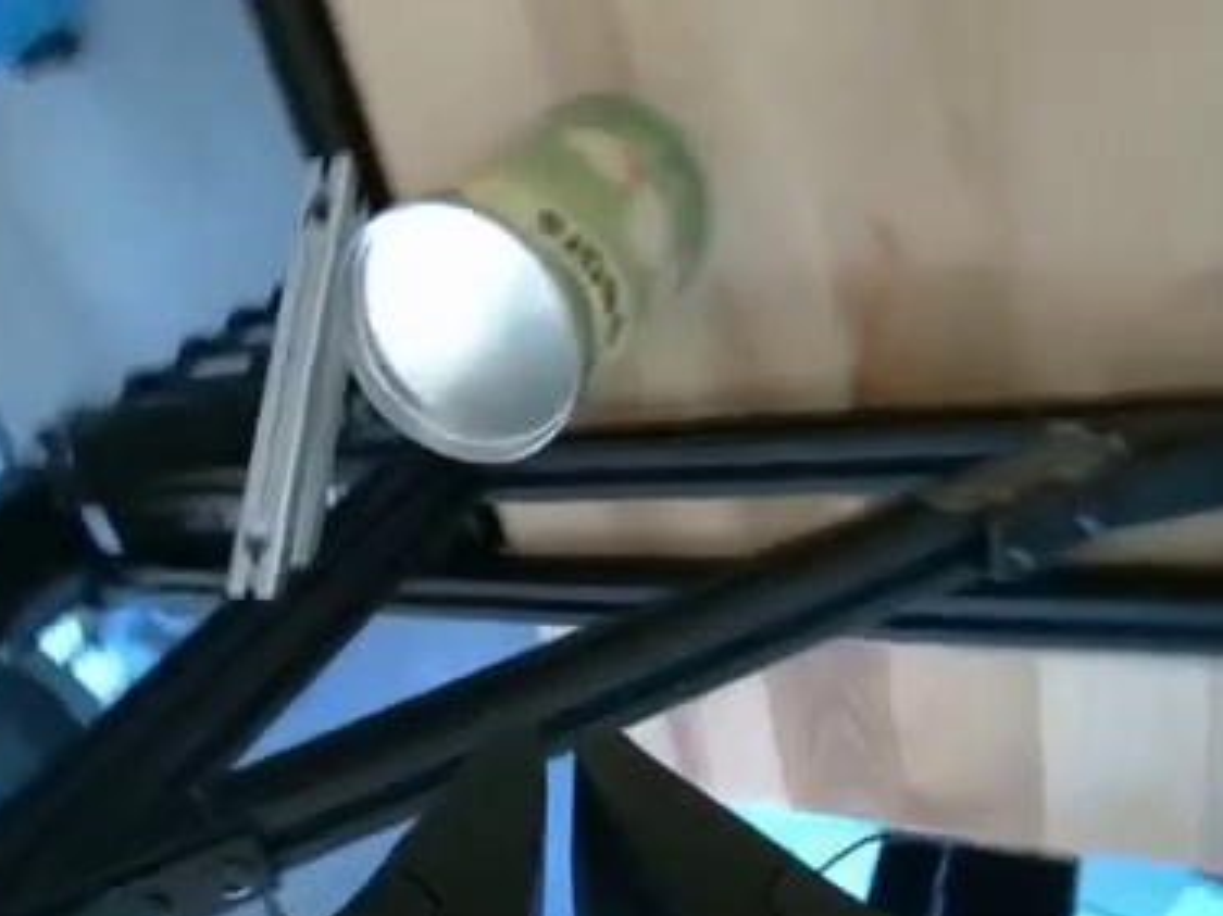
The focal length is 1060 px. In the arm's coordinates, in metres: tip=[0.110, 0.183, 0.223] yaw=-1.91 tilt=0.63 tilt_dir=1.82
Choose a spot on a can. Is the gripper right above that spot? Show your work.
Can: at (513, 275)
Where the gripper would land: (1001, 142)
Error right in the picture: about -0.086 m
Error up in the picture: about -0.020 m
Picture right, in the arm's axes = (cos(yaw), sin(yaw)) = (cos(-1.91), sin(-1.91)) = (-0.333, -0.943)
Picture up, in the arm's axes = (-sin(yaw), cos(yaw)) = (0.943, -0.333)
Move = error right * picture right + error up * picture up = -0.086 * (-0.333, -0.943) + (-0.020) * (0.943, -0.333) = (0.010, 0.088) m
New position = tip + move = (0.110, 0.183) + (0.010, 0.088) = (0.120, 0.271) m
Length of the move = sqrt(0.010^2 + 0.088^2) = 0.089 m
Lined up (within 0.02 m)? 0.089 >= 0.02, so no
